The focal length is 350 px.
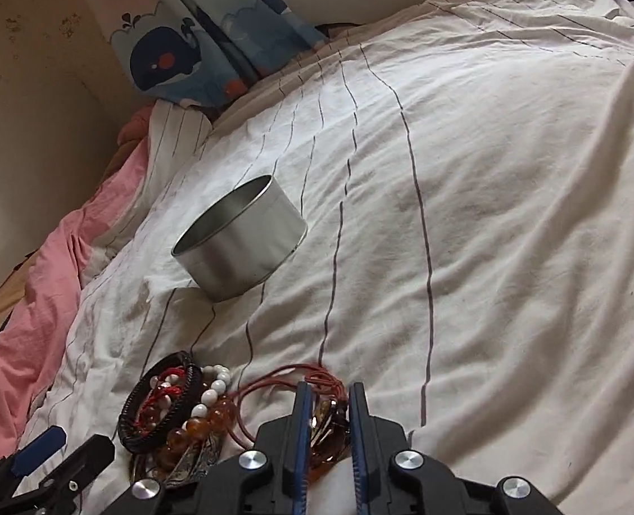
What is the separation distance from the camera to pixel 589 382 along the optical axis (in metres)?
0.078

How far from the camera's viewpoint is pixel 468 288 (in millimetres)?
140

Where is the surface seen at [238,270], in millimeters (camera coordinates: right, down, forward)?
(-54, 8, 233)

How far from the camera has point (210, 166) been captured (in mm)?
696

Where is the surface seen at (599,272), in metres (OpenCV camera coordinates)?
(0.106, 0.001, 0.099)

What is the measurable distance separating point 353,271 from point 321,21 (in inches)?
41.01

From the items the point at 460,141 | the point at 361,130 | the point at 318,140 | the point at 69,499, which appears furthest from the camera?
the point at 318,140

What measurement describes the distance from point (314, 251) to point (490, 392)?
0.139m

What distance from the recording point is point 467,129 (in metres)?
0.214

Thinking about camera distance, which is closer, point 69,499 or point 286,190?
point 69,499

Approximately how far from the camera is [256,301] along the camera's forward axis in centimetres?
21.6

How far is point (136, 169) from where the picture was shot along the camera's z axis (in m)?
0.712

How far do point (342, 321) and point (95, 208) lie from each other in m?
0.654

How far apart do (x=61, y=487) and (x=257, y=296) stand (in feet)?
0.538

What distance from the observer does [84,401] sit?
247 mm

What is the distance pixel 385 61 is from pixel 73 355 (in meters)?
0.726

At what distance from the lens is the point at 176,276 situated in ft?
1.056

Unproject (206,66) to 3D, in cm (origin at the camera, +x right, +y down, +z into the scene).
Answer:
(-32.5, -57.7, 88.2)

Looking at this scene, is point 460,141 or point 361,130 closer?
point 460,141

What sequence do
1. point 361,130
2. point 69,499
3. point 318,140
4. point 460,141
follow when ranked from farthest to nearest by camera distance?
point 318,140, point 361,130, point 460,141, point 69,499

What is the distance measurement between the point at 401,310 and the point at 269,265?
0.367 feet

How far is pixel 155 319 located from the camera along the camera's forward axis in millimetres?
257

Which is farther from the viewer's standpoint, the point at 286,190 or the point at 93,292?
the point at 93,292
